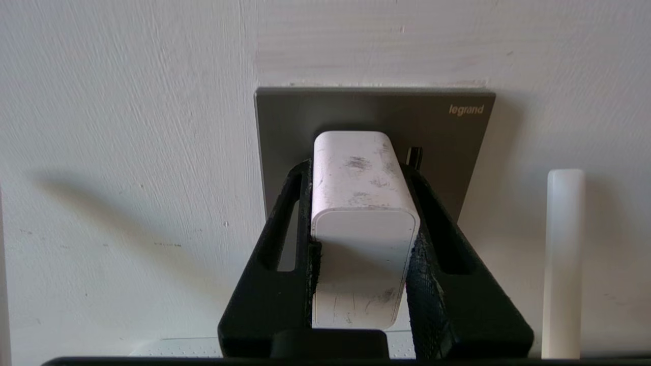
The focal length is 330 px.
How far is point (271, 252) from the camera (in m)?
0.087
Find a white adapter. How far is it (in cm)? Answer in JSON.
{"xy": [364, 214], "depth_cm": 9.0}
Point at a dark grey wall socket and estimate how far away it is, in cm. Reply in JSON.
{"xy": [433, 120], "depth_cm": 12.5}
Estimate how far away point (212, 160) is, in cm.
13.8
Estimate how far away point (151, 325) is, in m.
0.188
